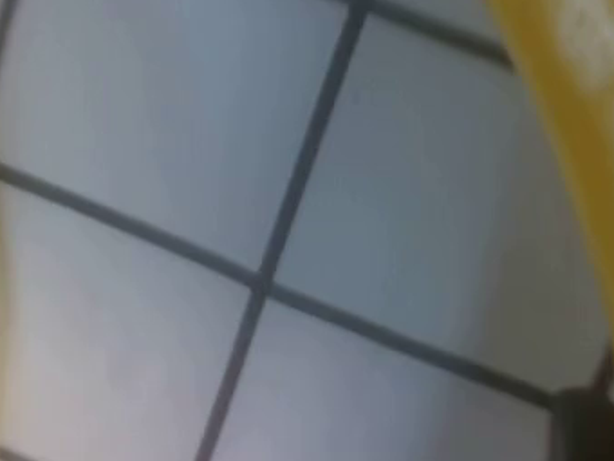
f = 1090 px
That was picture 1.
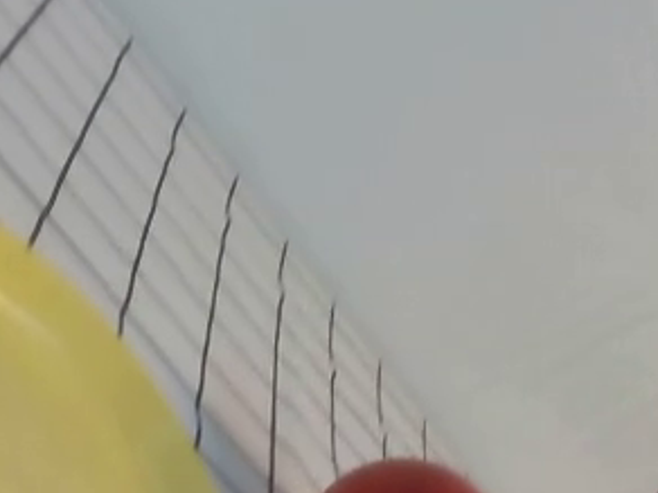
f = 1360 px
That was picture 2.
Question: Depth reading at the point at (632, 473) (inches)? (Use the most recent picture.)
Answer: Close to 33.0 inches.

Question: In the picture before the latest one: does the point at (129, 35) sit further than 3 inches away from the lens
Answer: Yep

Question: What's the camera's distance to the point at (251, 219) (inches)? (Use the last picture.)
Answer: Roughly 29.3 inches from the viewpoint.

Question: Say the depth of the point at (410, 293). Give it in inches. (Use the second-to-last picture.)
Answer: It's 5.8 inches away.

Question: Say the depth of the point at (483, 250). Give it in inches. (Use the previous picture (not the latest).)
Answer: The depth is 5.7 inches.

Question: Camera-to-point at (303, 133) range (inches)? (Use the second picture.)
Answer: The point at (303, 133) sits about 30.0 inches away.

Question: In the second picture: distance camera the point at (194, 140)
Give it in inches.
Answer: Approximately 29.1 inches.

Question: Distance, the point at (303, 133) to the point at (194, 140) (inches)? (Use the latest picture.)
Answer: Close to 2.5 inches.

